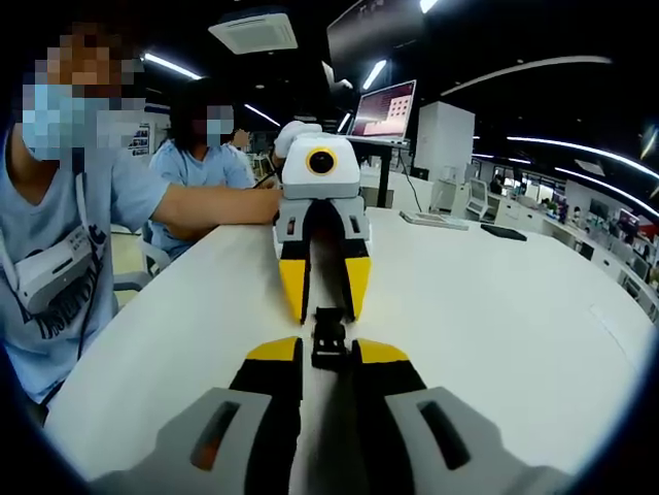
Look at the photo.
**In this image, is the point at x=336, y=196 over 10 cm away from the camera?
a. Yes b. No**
a. Yes

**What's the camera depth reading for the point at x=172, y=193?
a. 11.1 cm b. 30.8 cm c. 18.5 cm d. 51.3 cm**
b. 30.8 cm

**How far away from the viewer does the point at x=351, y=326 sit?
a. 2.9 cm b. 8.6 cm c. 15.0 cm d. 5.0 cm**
c. 15.0 cm

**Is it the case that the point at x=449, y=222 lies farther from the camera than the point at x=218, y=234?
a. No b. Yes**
b. Yes

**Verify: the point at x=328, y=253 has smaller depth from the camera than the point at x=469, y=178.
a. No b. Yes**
b. Yes

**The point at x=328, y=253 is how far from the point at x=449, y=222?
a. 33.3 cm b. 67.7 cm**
a. 33.3 cm

